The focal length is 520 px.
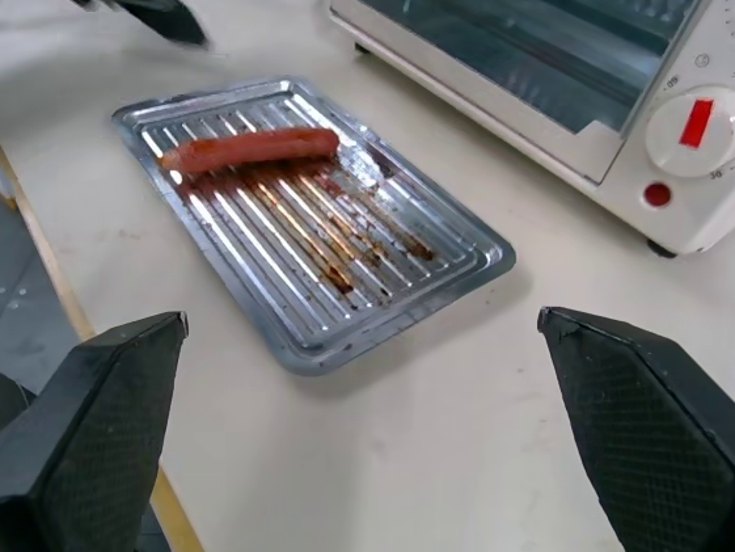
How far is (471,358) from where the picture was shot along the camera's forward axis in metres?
0.244

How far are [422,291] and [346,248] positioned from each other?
0.047 metres

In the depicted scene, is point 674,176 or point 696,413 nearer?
point 696,413

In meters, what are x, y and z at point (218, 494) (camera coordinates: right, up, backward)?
(-0.056, -0.081, -0.187)

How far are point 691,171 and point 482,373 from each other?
139 mm

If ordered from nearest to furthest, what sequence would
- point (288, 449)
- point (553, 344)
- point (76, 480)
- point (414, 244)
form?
point (76, 480), point (553, 344), point (288, 449), point (414, 244)

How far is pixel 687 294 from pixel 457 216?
0.133 meters

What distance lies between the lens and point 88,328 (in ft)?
0.729

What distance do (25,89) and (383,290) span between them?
282 mm

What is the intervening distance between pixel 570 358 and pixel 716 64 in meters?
0.221

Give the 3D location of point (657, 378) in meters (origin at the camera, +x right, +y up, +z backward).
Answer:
(0.039, -0.014, -0.070)

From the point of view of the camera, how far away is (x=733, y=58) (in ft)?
0.772

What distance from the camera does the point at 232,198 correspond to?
11.26 inches

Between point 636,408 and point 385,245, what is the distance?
0.208 m

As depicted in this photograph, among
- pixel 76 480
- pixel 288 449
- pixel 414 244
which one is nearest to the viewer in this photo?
pixel 76 480

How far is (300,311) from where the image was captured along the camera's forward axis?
239 mm

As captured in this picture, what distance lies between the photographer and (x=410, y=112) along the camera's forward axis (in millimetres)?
385

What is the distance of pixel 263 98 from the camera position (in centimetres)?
36.5

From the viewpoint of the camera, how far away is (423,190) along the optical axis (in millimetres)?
315

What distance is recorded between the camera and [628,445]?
0.076 m

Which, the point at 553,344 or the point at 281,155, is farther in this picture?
the point at 281,155

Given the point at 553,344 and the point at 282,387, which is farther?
the point at 282,387

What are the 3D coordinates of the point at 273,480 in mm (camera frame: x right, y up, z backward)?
(-36, -79, -195)
